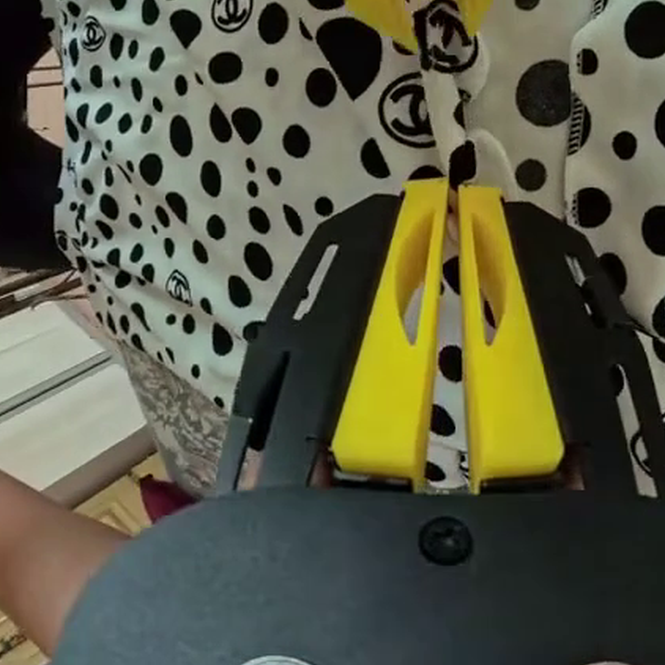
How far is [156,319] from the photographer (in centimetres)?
59.5

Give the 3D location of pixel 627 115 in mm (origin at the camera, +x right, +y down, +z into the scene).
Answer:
(150, -105, 170)

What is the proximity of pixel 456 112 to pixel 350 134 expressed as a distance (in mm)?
92

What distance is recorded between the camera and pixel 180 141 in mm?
421

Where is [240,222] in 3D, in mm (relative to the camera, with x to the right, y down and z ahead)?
(-90, -99, 414)

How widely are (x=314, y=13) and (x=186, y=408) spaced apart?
0.611 m

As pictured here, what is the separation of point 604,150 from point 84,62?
611 millimetres

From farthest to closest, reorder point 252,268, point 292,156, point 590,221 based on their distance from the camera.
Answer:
point 252,268
point 292,156
point 590,221

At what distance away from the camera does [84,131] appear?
0.530m

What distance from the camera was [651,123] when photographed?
165 mm

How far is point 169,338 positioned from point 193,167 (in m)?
0.252

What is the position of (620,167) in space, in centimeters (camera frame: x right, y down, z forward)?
(15.0, -8.1, 18.6)

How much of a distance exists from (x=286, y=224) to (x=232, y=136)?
0.315ft

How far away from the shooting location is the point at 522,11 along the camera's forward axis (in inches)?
6.88

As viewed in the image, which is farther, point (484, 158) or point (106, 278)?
point (106, 278)

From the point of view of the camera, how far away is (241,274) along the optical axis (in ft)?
1.472

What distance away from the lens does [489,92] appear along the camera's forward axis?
0.688 feet

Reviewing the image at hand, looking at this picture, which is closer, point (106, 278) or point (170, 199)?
point (170, 199)

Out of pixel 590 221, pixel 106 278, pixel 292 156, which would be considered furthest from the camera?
pixel 106 278

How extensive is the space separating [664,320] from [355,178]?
0.227m

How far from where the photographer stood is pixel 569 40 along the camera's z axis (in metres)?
0.168

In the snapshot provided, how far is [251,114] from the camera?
0.344 m

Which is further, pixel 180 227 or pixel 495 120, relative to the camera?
pixel 180 227
